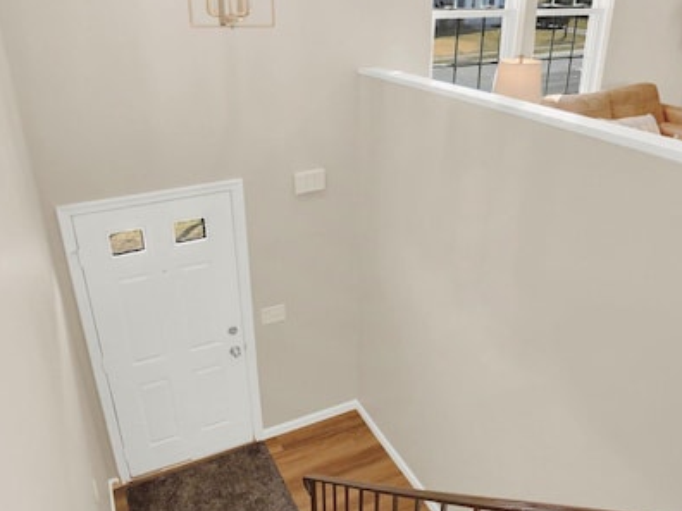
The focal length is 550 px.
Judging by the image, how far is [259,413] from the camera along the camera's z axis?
4448 millimetres

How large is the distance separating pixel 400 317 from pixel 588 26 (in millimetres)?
3196

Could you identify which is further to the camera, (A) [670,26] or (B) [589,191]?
(A) [670,26]

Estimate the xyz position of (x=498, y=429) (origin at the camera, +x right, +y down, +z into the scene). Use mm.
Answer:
(849, 937, 3010)

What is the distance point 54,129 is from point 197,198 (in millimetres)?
923

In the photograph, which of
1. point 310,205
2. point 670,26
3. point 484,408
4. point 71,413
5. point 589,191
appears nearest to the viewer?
point 589,191

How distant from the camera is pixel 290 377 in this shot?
4446mm

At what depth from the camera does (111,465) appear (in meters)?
4.07

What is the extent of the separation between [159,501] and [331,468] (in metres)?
1.30

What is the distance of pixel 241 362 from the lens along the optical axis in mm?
4211

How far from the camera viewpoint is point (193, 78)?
10.6ft

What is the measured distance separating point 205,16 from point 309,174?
120 cm

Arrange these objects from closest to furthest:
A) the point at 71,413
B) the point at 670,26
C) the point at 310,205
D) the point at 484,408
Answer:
the point at 71,413 < the point at 484,408 < the point at 310,205 < the point at 670,26

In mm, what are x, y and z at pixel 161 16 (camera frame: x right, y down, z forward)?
(-1025, -1363, 3028)

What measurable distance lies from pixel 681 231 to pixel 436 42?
2.88 metres

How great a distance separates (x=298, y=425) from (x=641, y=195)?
138 inches

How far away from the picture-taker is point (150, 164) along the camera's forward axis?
332 centimetres

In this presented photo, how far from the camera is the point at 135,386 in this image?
3.88 m

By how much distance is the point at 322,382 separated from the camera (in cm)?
462

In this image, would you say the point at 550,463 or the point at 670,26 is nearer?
the point at 550,463

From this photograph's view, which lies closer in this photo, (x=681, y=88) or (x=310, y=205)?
(x=310, y=205)

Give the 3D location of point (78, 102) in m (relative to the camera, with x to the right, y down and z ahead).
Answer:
(-1.48, -0.87, 3.00)

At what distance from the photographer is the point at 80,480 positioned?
238 cm
